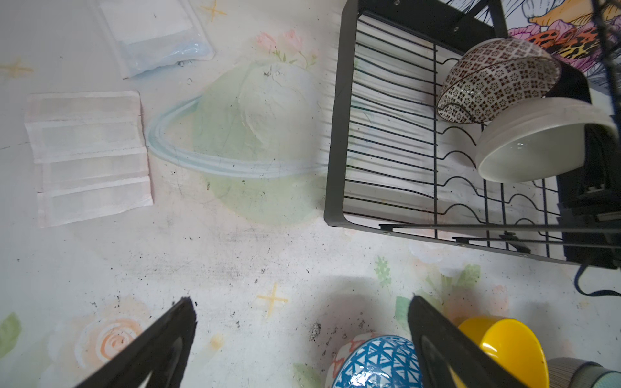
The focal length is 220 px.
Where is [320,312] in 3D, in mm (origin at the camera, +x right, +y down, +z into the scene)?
(20, 133, 246)

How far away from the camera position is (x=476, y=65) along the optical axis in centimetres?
25.0

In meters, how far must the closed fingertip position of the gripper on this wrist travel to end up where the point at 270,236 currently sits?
0.153

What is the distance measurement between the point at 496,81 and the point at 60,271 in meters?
0.483

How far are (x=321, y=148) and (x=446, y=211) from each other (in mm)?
203

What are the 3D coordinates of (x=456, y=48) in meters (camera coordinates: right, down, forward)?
(0.236, -0.199, 0.334)

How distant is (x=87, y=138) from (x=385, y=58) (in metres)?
0.370

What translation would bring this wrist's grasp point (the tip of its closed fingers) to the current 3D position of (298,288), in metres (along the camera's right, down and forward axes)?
(-0.004, 0.055, 0.149)

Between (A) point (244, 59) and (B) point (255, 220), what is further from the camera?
(A) point (244, 59)

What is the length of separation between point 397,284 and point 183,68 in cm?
35.2

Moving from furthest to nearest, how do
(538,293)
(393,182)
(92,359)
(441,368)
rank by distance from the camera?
1. (538,293)
2. (393,182)
3. (92,359)
4. (441,368)

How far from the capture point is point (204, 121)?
24.3 centimetres

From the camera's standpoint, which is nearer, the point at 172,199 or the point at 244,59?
the point at 172,199

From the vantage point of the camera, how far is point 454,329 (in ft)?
0.245

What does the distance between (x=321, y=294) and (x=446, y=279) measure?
7.19 inches

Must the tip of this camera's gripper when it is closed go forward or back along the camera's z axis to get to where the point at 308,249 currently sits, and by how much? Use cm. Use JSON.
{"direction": "forward", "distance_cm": 15.9}

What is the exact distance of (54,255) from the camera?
19.0cm

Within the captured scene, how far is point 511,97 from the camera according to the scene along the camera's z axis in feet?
0.895

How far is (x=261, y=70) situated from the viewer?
271 mm

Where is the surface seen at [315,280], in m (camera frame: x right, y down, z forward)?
(0.014, 0.100, 0.250)

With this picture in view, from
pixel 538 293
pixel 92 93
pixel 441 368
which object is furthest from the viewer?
pixel 538 293

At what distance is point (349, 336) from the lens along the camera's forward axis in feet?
0.824

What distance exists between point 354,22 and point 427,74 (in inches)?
6.29

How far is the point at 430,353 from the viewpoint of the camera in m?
0.085

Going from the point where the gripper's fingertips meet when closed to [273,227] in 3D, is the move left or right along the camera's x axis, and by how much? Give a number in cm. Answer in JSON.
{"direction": "left", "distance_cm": 3.2}

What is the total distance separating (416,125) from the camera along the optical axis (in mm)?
308
